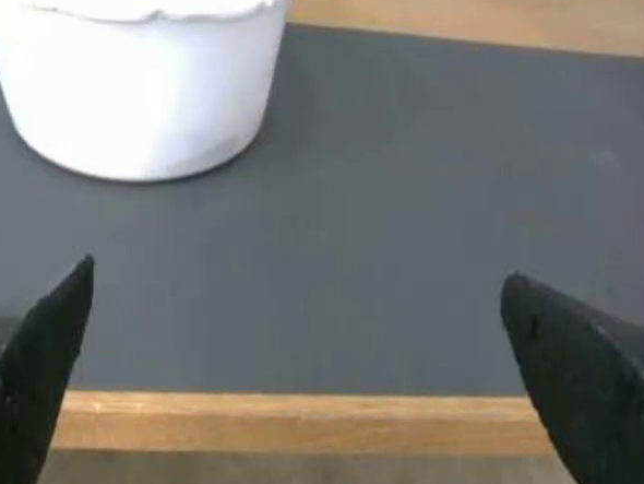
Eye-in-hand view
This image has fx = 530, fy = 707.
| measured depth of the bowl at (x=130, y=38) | 27.6 cm. |
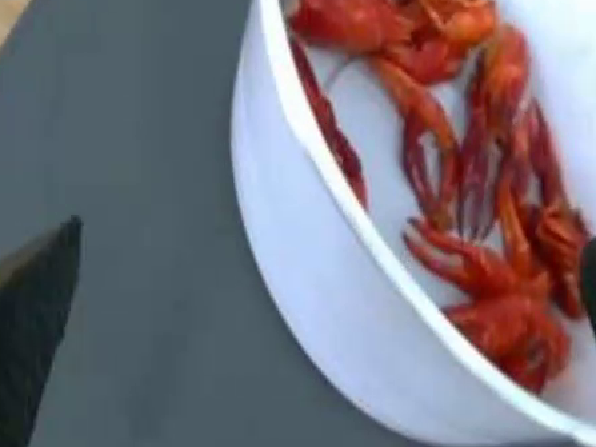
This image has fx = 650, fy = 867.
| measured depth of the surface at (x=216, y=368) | 24.9 cm. |
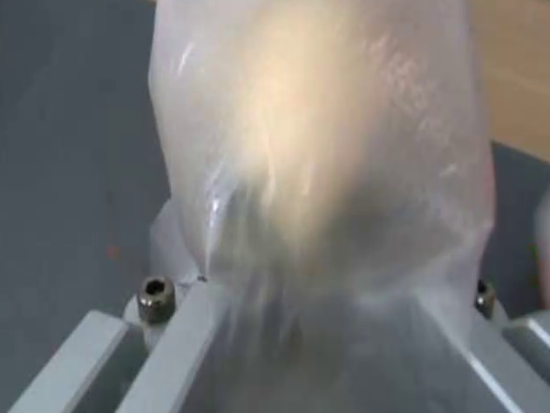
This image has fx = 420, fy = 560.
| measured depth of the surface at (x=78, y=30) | 38.0 cm. |
